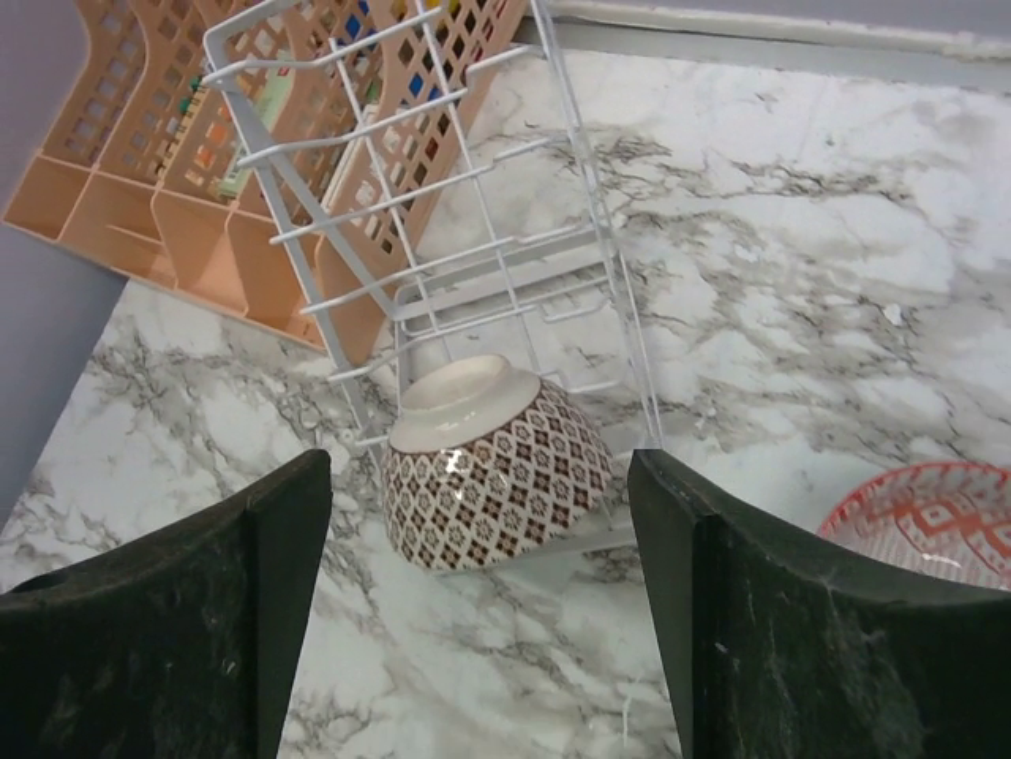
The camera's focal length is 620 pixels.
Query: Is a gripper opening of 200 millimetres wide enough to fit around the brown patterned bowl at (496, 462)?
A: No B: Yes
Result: B
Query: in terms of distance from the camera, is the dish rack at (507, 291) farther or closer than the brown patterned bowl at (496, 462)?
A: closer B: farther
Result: B
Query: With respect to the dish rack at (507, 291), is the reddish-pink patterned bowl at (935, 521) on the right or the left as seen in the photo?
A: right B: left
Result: A
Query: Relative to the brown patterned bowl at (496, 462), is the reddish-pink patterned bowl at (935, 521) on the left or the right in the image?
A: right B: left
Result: A
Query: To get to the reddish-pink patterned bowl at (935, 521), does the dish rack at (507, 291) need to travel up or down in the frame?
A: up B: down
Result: B
